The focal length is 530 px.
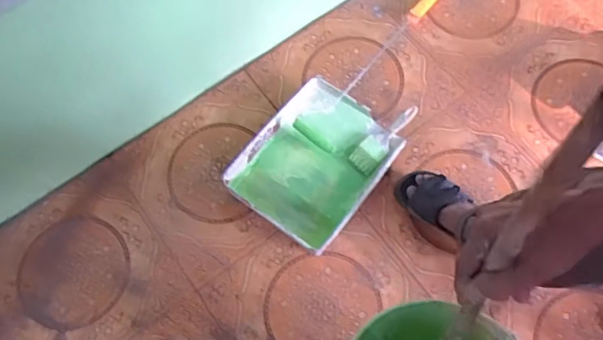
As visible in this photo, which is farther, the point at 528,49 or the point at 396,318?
the point at 528,49

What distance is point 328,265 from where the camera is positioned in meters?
1.19

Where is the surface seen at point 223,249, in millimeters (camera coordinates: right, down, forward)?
(-179, 180, 1215)

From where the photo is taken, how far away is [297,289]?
1173 mm

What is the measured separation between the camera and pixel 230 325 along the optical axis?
1153 millimetres

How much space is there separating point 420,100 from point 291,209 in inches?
16.75

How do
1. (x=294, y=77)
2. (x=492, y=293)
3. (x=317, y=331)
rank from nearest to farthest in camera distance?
(x=492, y=293) → (x=317, y=331) → (x=294, y=77)

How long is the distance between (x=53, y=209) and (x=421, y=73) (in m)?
0.97

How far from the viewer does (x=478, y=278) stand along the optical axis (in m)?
0.45

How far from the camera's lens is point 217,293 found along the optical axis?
1.18 m

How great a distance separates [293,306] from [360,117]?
467 millimetres

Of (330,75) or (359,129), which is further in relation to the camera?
(330,75)

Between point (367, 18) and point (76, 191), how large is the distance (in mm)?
867

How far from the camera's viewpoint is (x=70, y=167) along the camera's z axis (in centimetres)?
133.1

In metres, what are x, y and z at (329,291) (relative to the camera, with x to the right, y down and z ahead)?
(0.062, 0.266, 1.169)

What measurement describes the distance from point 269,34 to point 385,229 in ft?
2.24

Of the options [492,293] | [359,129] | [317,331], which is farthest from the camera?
[359,129]

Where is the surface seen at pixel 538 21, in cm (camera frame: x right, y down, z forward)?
(62.6, -39.1, 140.4)

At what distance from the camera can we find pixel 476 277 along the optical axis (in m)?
0.45

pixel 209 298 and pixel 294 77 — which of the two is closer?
pixel 209 298

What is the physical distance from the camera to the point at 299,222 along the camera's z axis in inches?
49.01

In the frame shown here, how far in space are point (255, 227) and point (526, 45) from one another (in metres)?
0.84

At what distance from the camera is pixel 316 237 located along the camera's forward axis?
1226mm
